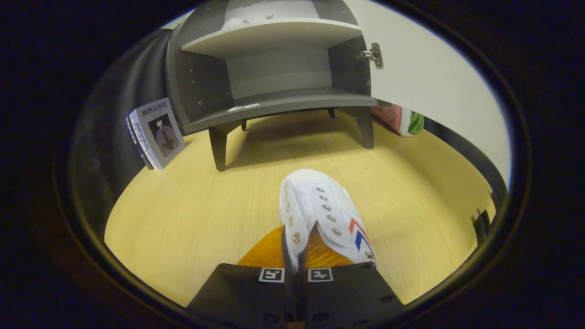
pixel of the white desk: white desk not found
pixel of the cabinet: <274, 68>
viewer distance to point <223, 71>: 32.0 cm
